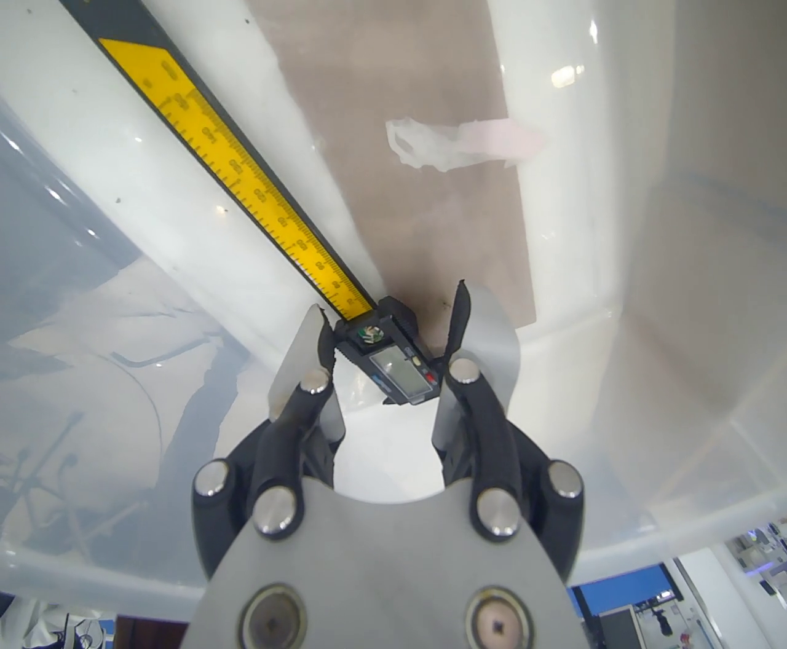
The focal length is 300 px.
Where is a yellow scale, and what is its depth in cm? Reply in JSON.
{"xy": [151, 68], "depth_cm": 6.7}
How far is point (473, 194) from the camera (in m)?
0.101
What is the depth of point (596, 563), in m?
0.102
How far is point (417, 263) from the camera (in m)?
0.118
